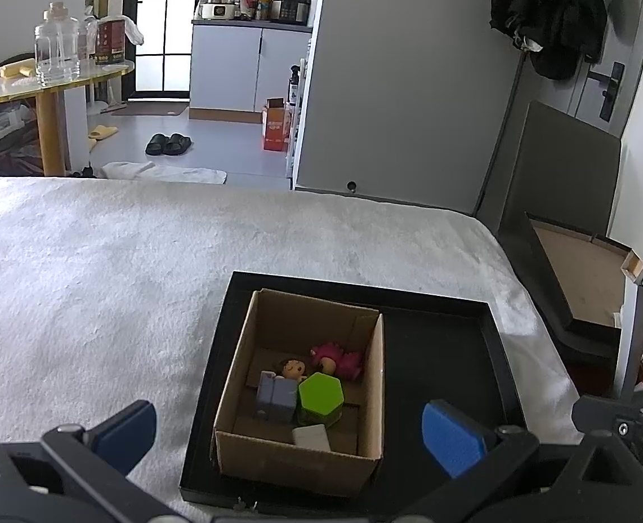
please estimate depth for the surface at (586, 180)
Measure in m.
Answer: Roughly 1.003 m.
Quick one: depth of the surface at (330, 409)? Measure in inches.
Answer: About 16.0 in from the camera.
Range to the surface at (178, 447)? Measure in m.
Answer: About 0.392 m.
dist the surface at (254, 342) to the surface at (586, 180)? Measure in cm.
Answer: About 103.5 cm.
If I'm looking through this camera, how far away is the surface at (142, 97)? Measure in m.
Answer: 3.095 m, roughly.
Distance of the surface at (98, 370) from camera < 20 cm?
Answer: no
